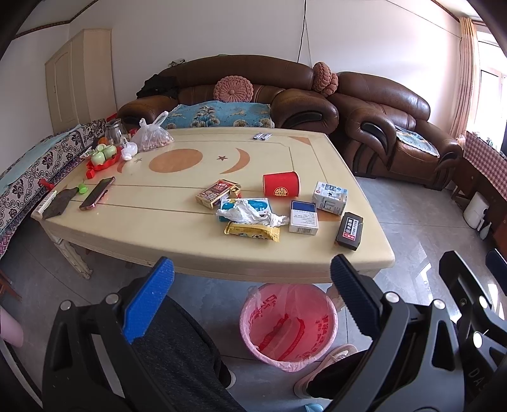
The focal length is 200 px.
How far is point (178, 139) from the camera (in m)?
0.84
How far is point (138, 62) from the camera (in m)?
1.69
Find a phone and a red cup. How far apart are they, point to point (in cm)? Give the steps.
Phone: at (101, 189), depth ≈ 49.9 cm
Red cup: at (279, 185), depth ≈ 47.1 cm
Offset across the image ≈ 56.6 cm
Depth offset = 49.9 - 47.1 = 2.8 cm
Total distance = √(offset across the image² + depth offset²) = √(56.6² + 2.8²) = 56.7 cm
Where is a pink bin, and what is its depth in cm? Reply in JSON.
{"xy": [287, 324], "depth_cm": 63.3}
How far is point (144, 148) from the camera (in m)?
0.75
